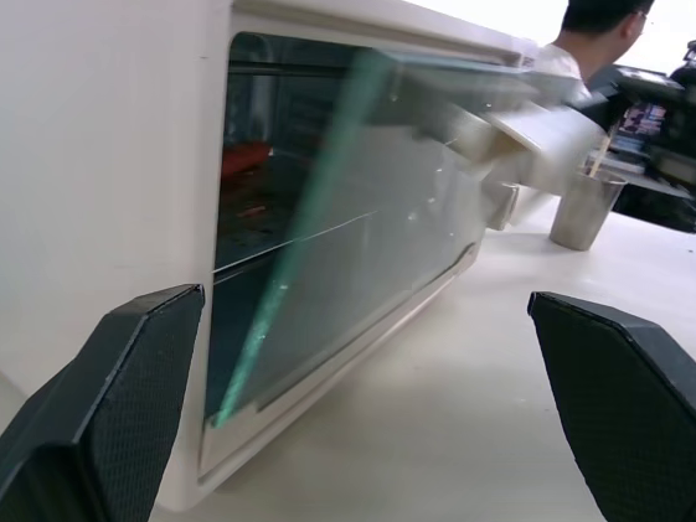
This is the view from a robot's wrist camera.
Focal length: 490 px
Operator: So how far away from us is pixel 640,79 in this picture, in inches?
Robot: About 9.2 inches.
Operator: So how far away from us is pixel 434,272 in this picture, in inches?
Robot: About 12.1 inches.
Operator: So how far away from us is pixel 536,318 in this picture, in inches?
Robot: About 4.0 inches.
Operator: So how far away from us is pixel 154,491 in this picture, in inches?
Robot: About 2.9 inches.
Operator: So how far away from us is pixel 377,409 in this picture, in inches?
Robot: About 9.9 inches.
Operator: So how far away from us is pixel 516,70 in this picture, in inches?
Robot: About 9.0 inches.
